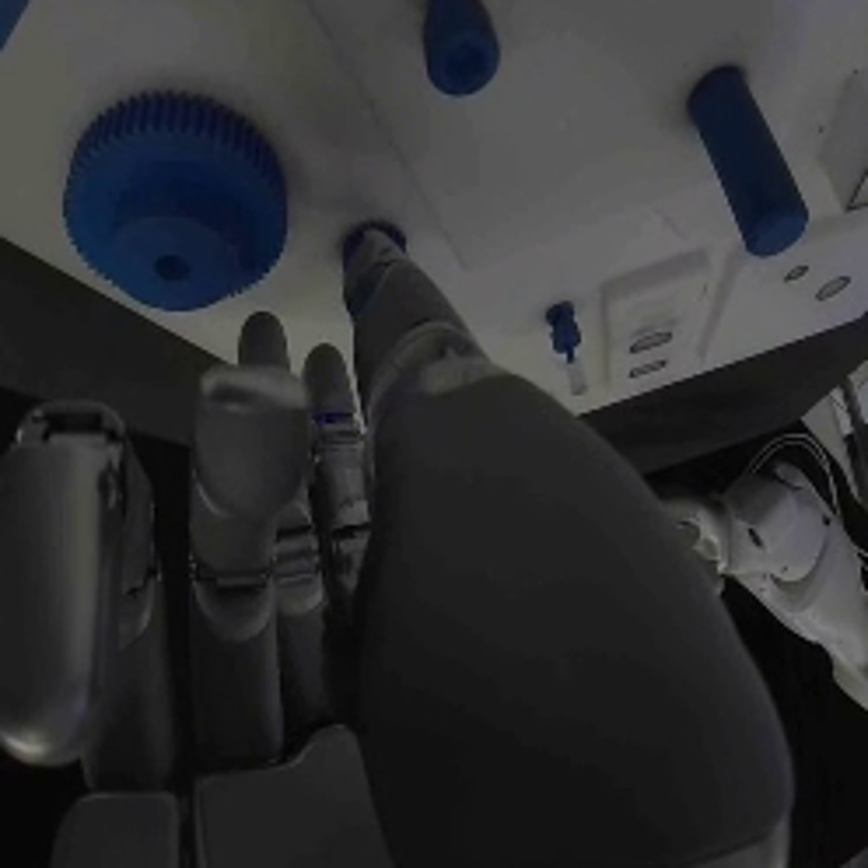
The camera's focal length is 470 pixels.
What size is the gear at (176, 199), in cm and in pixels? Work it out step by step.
True size ≈ 5.0 cm
Edge pixels: (176, 92), (176, 313)
Apparent size = 313 - 92 = 221 px
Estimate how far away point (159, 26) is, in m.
0.07
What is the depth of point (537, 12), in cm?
7.7
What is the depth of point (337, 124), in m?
0.11
